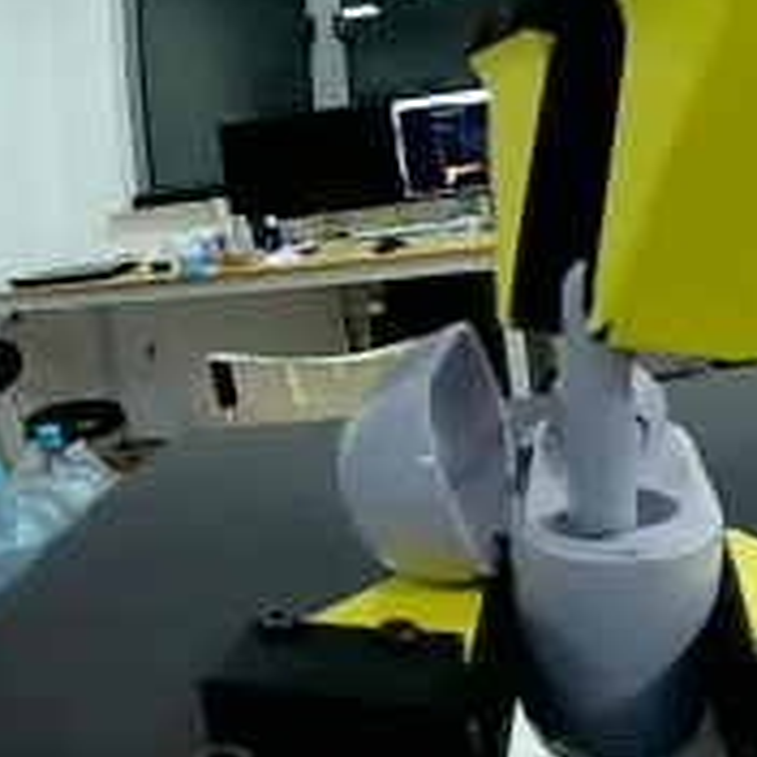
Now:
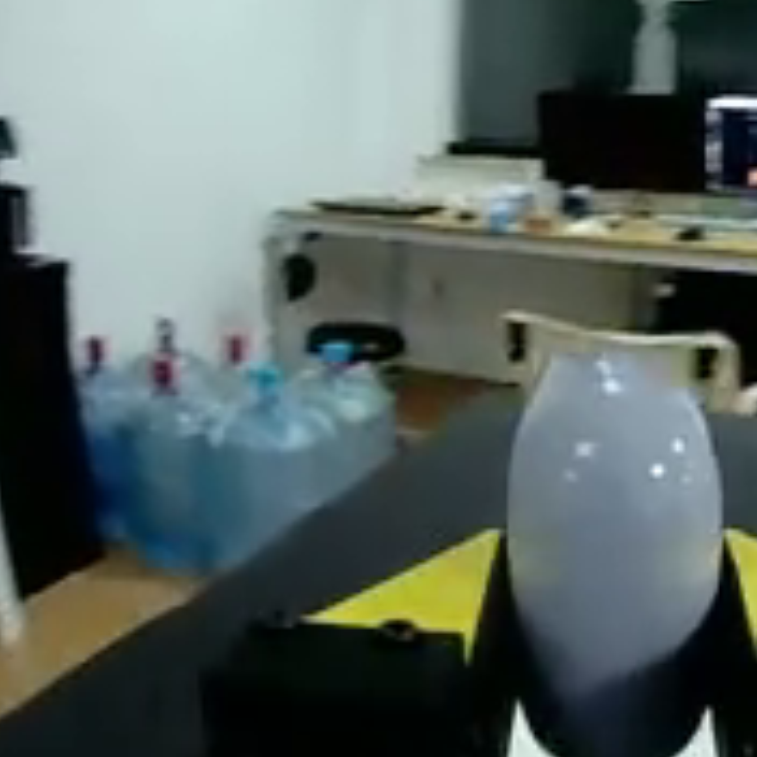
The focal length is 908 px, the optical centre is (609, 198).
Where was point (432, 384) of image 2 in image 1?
[152, 453]
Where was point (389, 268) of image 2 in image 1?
[95, 337]
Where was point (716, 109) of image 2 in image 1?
[401, 112]
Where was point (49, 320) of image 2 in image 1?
out of view
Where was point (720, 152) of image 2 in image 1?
[408, 157]
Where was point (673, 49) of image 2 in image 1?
[347, 62]
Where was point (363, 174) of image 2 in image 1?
[51, 241]
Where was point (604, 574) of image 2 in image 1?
moved
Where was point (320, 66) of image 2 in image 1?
out of view
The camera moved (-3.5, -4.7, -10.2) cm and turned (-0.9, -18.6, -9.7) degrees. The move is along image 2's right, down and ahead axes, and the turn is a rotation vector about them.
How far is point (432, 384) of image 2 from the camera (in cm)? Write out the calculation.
In image 1: (152, 453)
Lens distortion: too large to triangulate
Depth ≈ 311.7 cm
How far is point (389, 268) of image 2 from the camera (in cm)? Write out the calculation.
In image 1: (95, 337)
Lens distortion: too large to triangulate
Depth ≈ 317.4 cm
